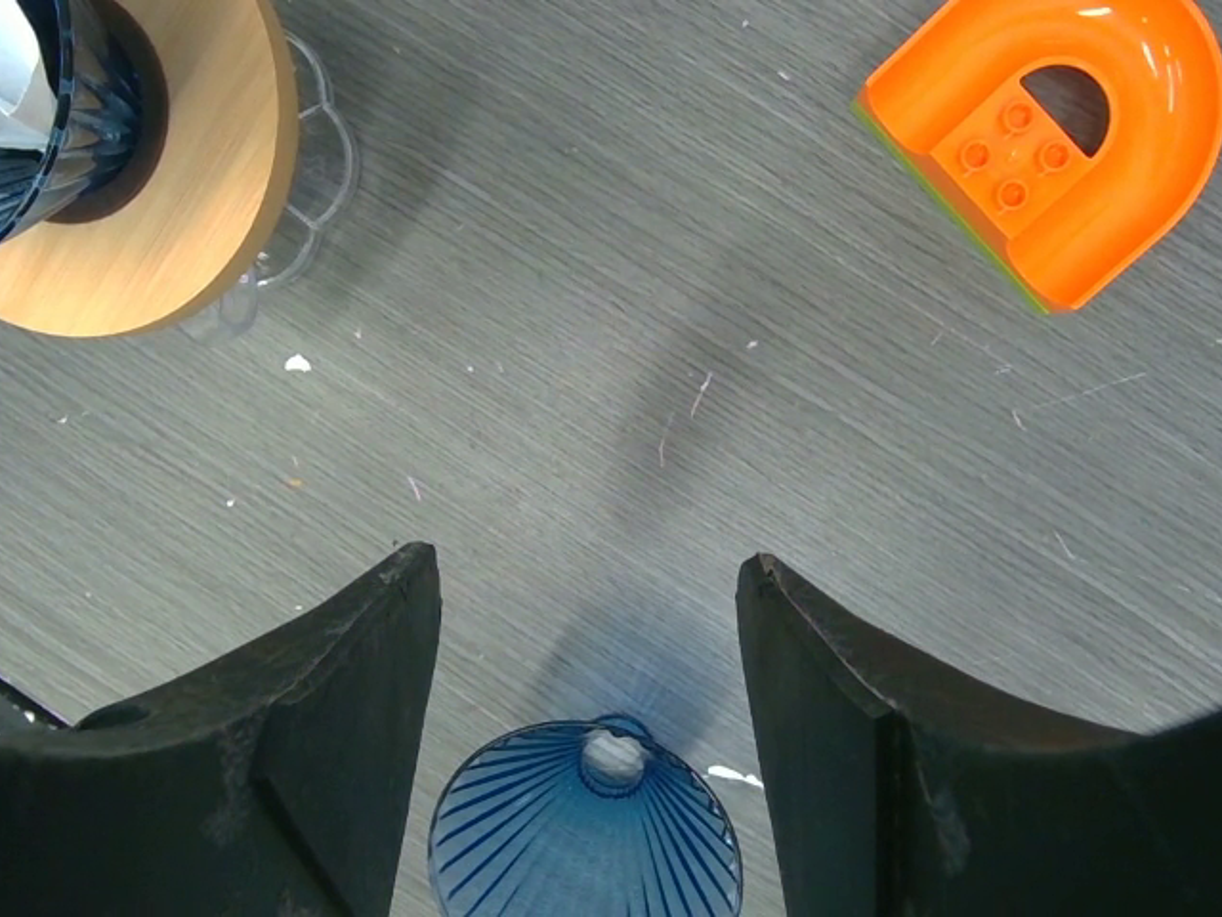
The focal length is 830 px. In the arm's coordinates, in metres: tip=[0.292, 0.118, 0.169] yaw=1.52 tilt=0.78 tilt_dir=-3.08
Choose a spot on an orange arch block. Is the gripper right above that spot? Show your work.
Orange arch block: pixel (1066, 211)
Going straight down, the gripper lands at: (642, 476)
Offset right in the image ≈ 0.132 m
Offset up in the image ≈ 0.086 m
Image right, in the arm's axes = (cos(yaw), sin(yaw)) = (cos(1.52), sin(1.52)) = (0.051, 0.999)
Image up, in the arm's axes = (-sin(yaw), cos(yaw)) = (-0.999, 0.051)
Move = offset right * image right + offset up * image up = 0.132 * (0.051, 0.999) + 0.086 * (-0.999, 0.051) = (-0.079, 0.136) m
Goal = tip + move = (0.292, 0.118) + (-0.079, 0.136) = (0.213, 0.254) m
Distance to move = sqrt((-0.079)^2 + 0.136^2) = 0.157 m
Lined up (within 0.02 m)? 0.157 >= 0.02, so no
